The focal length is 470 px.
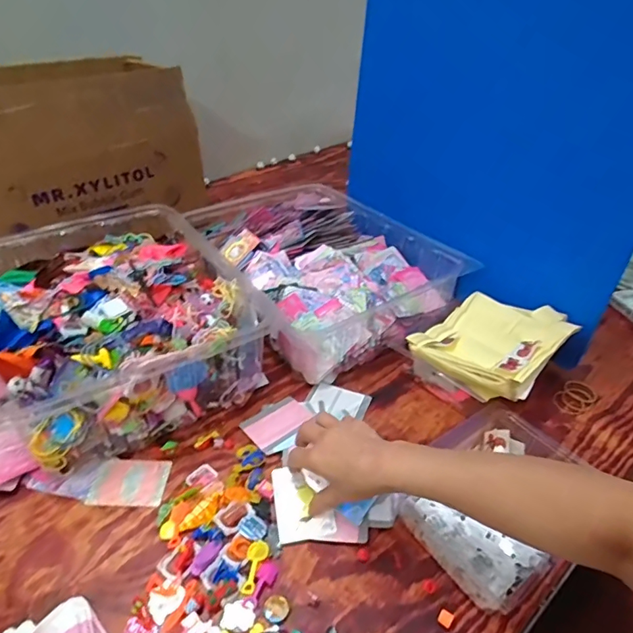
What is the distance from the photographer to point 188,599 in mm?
458

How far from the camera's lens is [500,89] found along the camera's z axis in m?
0.591

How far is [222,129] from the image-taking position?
1600mm

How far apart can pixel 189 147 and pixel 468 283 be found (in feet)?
2.171

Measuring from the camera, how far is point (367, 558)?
0.492m

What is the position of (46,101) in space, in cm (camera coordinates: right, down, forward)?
(-48.5, -38.6, 84.3)

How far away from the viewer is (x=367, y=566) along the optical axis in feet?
1.597

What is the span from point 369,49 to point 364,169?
226 millimetres

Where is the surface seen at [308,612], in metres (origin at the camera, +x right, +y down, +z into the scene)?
(-0.008, 0.287, 0.455)

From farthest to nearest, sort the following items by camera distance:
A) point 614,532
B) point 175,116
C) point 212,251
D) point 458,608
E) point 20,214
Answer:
point 175,116 > point 20,214 > point 212,251 > point 458,608 > point 614,532

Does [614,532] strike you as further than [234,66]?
No

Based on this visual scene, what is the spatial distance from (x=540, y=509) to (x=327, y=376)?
0.369 m

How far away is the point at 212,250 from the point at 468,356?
1.365ft

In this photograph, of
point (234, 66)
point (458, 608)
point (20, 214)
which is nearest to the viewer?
point (458, 608)

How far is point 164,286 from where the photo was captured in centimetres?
65.0

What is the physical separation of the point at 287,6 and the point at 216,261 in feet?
3.640

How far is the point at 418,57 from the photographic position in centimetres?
71.8

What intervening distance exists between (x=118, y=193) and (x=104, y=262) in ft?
1.054

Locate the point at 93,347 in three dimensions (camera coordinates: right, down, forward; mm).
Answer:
(-266, 36, 560)

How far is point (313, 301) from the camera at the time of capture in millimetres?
722

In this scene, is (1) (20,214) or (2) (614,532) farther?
(1) (20,214)

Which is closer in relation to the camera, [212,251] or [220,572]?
[220,572]

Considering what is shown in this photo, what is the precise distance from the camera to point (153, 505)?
1.781 ft
